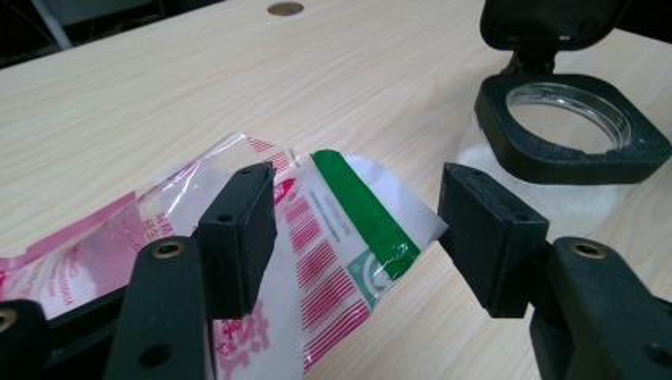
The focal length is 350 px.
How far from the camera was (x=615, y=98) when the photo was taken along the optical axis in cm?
18.1

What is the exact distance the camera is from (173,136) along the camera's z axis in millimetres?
290

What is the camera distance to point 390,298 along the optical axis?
0.196 metres

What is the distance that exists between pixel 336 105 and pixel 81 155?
0.216 m

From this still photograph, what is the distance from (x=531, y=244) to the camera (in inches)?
2.96

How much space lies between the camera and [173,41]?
406mm

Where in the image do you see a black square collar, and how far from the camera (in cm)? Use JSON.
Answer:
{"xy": [553, 149], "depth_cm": 15.5}

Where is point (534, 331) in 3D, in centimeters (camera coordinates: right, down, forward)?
(4.2, 3.0, 7.2)

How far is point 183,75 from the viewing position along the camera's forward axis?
0.356 metres

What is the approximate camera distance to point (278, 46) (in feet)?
1.293

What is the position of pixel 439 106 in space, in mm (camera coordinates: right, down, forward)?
(95, -77, 315)

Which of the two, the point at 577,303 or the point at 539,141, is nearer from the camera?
the point at 577,303

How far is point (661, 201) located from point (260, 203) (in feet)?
0.959

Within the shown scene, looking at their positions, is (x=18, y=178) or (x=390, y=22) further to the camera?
(x=390, y=22)

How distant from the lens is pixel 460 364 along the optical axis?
0.567ft

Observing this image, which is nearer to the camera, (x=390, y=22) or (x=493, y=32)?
(x=493, y=32)

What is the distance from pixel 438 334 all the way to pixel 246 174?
141mm

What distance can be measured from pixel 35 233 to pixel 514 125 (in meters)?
0.297
